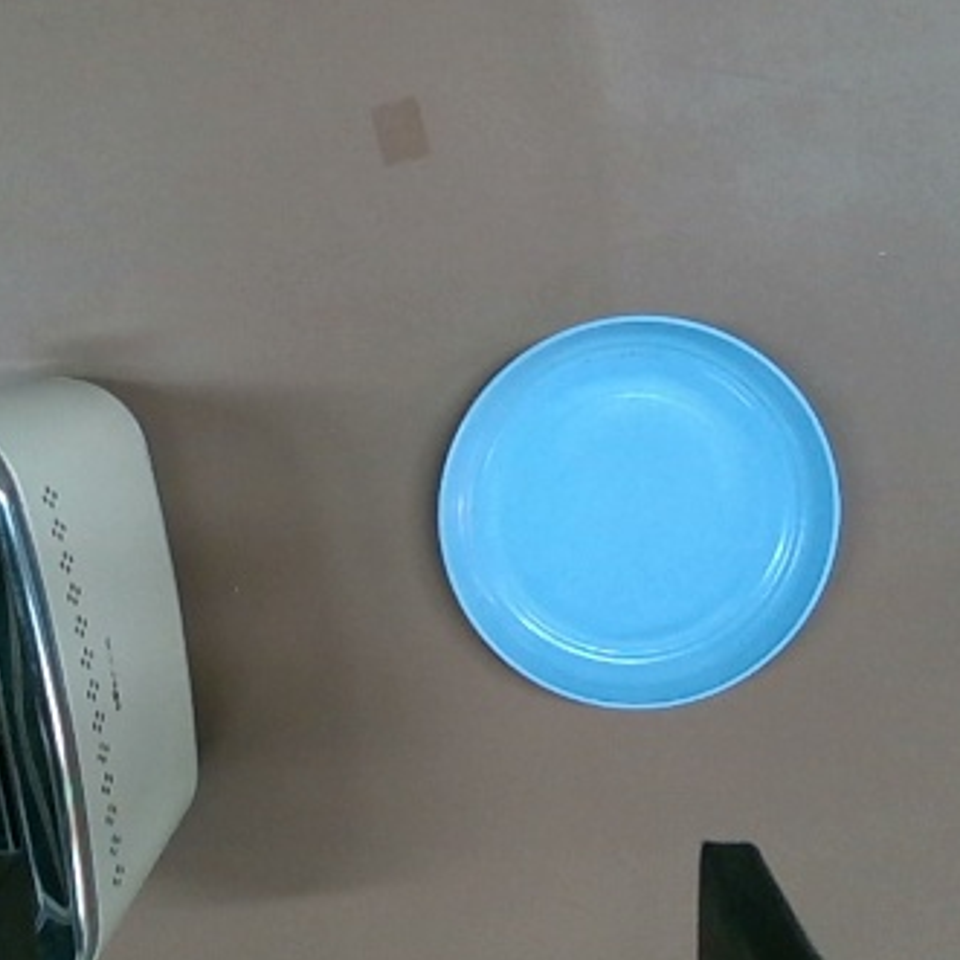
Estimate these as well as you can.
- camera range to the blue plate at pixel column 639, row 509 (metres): 0.57
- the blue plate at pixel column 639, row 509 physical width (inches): 8
